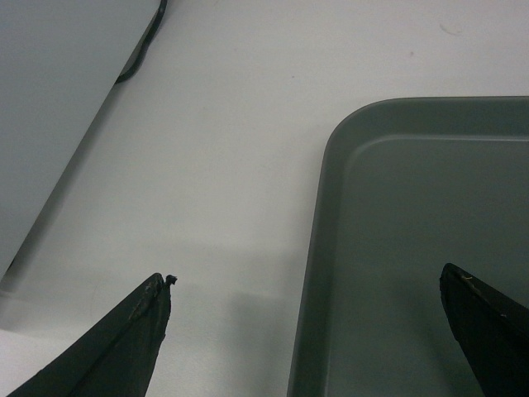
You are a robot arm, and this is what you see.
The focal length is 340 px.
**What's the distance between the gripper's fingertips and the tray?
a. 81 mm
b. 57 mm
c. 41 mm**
a

